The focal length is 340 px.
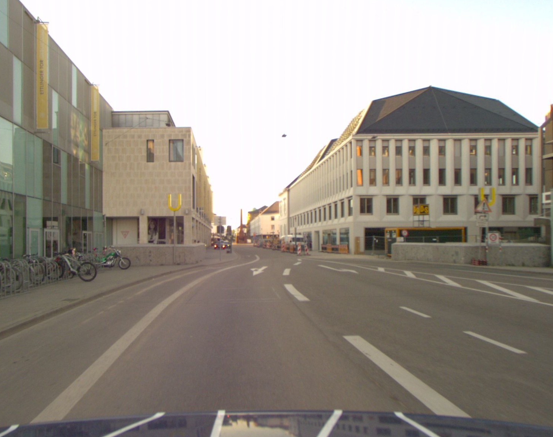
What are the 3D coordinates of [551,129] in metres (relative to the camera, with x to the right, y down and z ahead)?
(21.70, -7.09, 32.51)

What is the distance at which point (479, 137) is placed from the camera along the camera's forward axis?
42420mm

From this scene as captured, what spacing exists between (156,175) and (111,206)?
6.05 metres

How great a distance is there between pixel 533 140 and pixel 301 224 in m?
34.5

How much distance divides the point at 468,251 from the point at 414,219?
20.8 m

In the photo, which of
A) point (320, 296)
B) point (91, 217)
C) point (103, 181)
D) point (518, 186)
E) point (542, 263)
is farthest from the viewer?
point (518, 186)

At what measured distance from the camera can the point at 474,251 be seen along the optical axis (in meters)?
20.6

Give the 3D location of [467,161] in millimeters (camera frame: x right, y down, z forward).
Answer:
(20186, -6096, 42164)

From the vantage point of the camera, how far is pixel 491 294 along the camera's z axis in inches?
411

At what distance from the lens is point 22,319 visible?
6.28 meters

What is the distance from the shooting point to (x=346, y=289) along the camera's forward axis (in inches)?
428

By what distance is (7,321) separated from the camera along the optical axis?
20.0 ft

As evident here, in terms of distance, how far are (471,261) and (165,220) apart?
30.8 m

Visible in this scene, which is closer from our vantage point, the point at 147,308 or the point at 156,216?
the point at 147,308

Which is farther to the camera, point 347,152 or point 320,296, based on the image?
point 347,152

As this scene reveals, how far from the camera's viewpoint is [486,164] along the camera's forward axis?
42647 millimetres

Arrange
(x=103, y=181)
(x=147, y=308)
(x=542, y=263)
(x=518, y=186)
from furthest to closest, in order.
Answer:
(x=518, y=186)
(x=103, y=181)
(x=542, y=263)
(x=147, y=308)

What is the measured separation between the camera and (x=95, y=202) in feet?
109

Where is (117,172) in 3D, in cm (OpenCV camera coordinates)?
(-1776, -515, 3616)

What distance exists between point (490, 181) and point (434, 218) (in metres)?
7.74

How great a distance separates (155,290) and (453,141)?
4008 centimetres

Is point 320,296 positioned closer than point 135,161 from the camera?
Yes

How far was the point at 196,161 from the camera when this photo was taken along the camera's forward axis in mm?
42133
